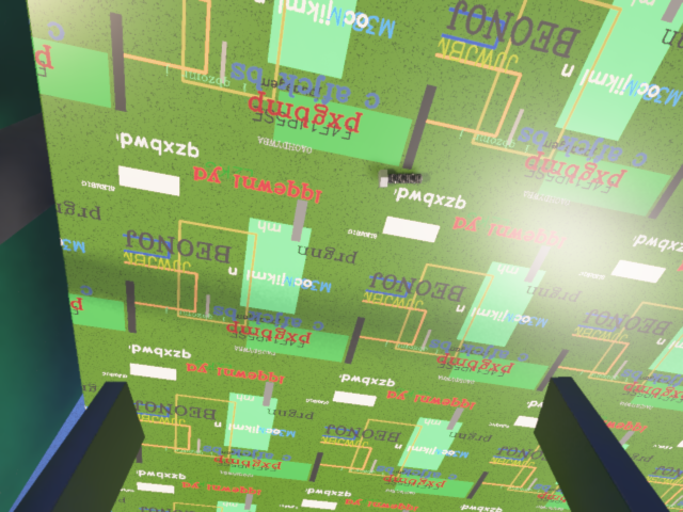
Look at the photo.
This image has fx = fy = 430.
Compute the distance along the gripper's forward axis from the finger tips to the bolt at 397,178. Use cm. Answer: Something like 23.2 cm.
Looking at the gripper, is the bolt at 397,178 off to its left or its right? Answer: I'm going with right.
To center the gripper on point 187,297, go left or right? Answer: Left, no doubt.
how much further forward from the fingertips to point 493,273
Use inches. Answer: It's 9.7 in.
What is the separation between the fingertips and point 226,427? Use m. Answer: Distance is 0.423 m.
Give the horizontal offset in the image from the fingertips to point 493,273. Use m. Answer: I'd say 0.136 m right.
